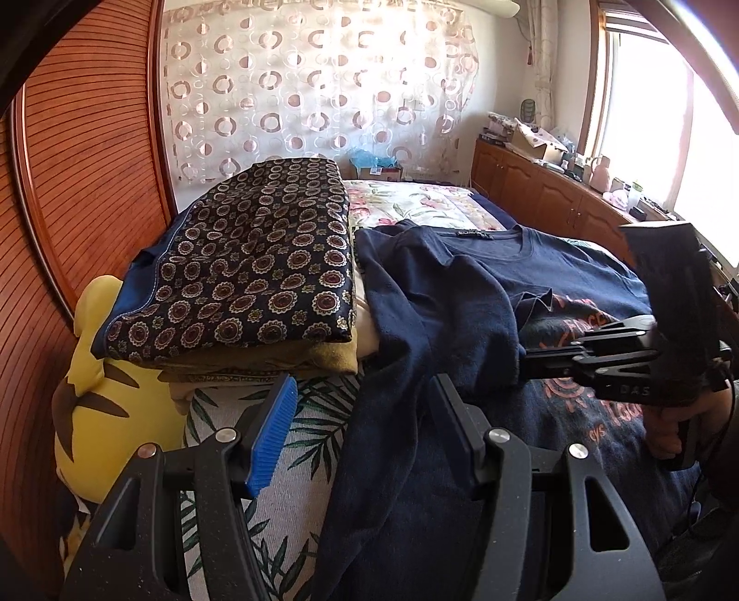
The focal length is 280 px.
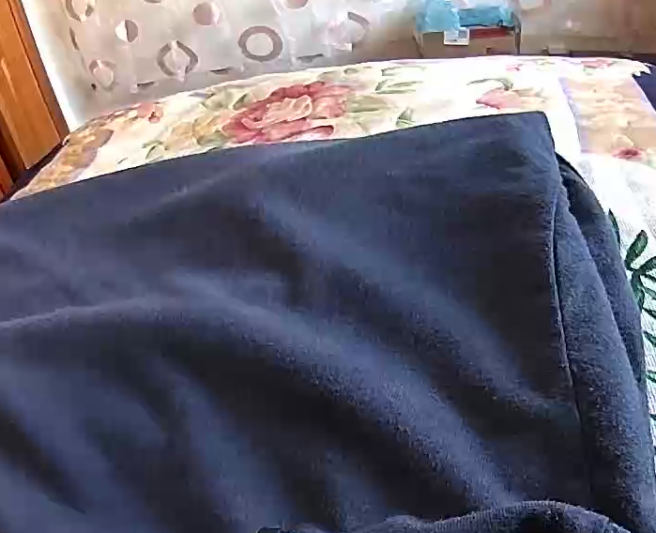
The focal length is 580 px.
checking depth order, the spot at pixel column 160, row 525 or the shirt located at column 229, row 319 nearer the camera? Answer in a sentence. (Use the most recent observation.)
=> Looking at the spot at pixel column 160, row 525 and the shirt located at column 229, row 319, what sits nearer the lens is the spot at pixel column 160, row 525.
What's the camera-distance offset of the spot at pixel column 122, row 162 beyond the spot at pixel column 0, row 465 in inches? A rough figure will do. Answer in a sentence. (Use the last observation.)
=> The front-to-back separation from the spot at pixel column 0, row 465 back to the spot at pixel column 122, row 162 is 40 inches.
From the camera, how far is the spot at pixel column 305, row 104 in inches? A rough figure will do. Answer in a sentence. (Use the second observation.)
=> The distance from the camera to the spot at pixel column 305, row 104 comes out to 46 inches.
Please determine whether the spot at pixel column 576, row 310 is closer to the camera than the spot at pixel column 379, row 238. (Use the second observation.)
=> yes
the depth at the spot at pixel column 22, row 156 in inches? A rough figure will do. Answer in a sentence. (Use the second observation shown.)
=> The spot at pixel column 22, row 156 has a depth from the camera of 51 inches.
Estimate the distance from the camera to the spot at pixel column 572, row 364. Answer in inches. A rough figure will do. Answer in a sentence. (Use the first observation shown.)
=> In camera coordinates, the spot at pixel column 572, row 364 has a depth of 6 inches.
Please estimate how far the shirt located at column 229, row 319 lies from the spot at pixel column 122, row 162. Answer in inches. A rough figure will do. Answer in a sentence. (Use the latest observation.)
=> Taking depth into account, the shirt located at column 229, row 319 and the spot at pixel column 122, row 162 are 44 inches apart.
